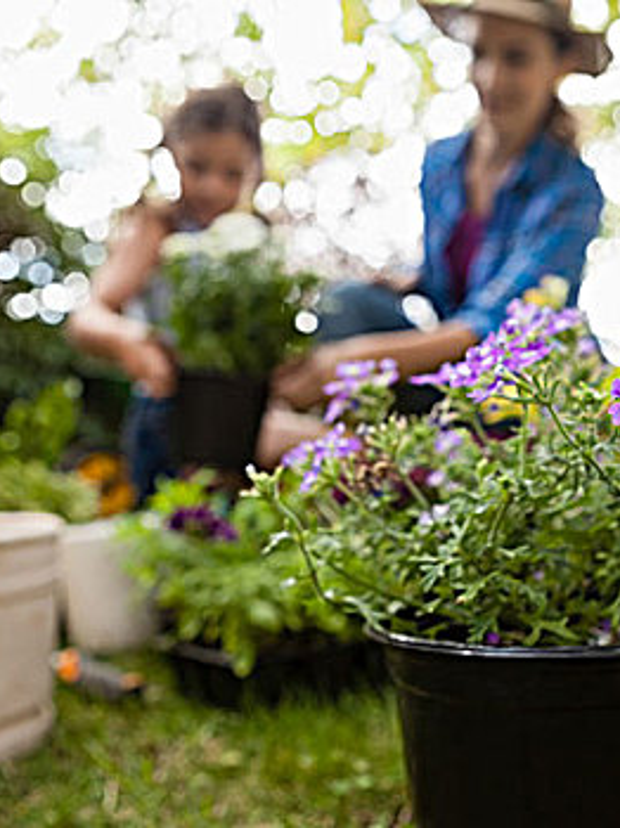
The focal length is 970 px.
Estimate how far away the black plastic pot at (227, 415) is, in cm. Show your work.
Edges: (220, 371), (220, 472)
Real span ≈ 20.8 cm
Span in pixels = 472 − 371 = 101 px
Depth = focal length × real span / span in pixels = 970 × 20.8 / 101 = 199.8 cm
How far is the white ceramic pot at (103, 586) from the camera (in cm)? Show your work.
Edges: (109, 519), (109, 654)
Real span ≈ 30.0 cm
Span in pixels = 654 − 519 = 135 px
Depth = focal length × real span / span in pixels = 970 × 30.0 / 135 = 215.6 cm
